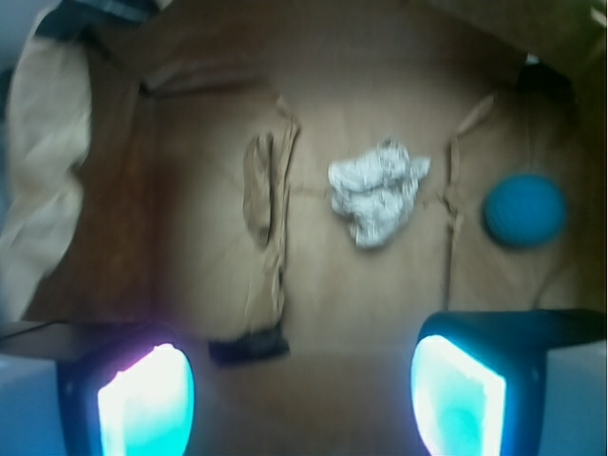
distance from camera to the paper wad seen at 378,189?
a) 15.3 centimetres b) 27.8 centimetres
a

How far away from the viewer does the point at 200,410 sit?
a) 19.5 centimetres b) 36.1 centimetres c) 66.9 centimetres d) 124.0 centimetres
a

I want to know how far the point at 318,183 is from the camera.
a) 19.3 centimetres b) 9.0 centimetres
a

Find the distance between the wood chip seen at 259,187 and the teal ball seen at 524,209.
a) 22.1 centimetres b) 14.0 centimetres
b

How much farther away does the point at 207,356 sit than the teal ball seen at 524,209?
a) 1.9 centimetres b) 1.3 centimetres c) 4.0 centimetres d) 2.7 centimetres
c

